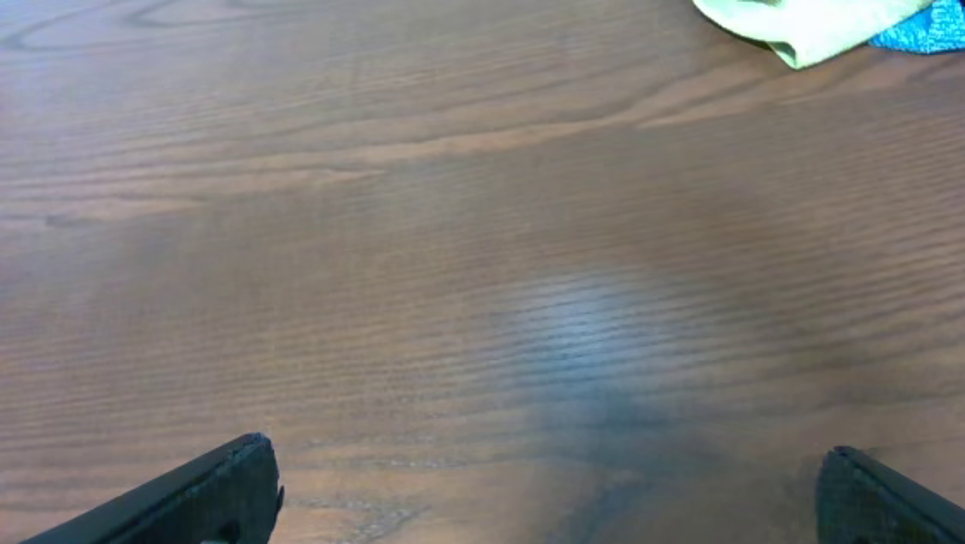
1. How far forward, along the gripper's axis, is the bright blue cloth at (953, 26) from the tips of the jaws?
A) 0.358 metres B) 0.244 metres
B) 0.244 metres
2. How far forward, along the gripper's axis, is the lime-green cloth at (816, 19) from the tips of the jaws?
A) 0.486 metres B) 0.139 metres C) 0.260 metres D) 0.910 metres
C) 0.260 metres
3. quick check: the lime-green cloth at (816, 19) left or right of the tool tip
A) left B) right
B) right
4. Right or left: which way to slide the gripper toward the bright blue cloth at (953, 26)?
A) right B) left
A) right
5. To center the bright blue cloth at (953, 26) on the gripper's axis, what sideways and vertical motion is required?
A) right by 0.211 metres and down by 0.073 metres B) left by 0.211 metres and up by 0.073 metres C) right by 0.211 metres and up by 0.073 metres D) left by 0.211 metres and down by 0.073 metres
C) right by 0.211 metres and up by 0.073 metres
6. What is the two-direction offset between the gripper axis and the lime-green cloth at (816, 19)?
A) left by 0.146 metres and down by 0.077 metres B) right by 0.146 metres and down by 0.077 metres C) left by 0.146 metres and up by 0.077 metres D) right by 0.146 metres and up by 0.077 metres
D) right by 0.146 metres and up by 0.077 metres
